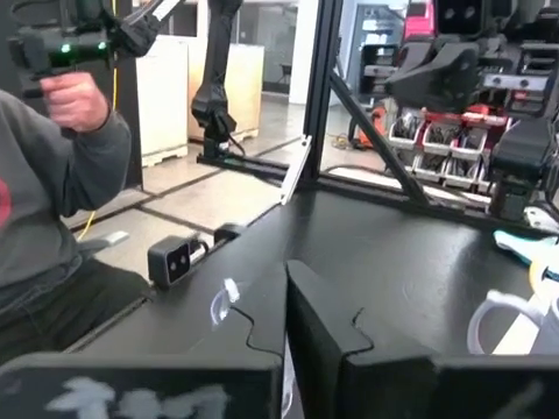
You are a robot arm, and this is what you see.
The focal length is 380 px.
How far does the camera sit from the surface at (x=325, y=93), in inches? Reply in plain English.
Looks like 28.2 inches.

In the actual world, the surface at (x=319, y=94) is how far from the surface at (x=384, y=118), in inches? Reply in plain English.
Around 70.6 inches.

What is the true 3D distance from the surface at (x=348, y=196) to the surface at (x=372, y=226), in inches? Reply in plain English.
Straight line: 5.1 inches.

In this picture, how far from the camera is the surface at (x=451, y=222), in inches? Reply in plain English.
The surface at (x=451, y=222) sits about 26.7 inches away.

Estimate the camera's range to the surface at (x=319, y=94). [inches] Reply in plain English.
Depth: 28.2 inches.

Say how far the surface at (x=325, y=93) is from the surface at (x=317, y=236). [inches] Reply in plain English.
I get 11.5 inches.

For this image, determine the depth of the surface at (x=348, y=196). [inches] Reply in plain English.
It's 29.6 inches away.

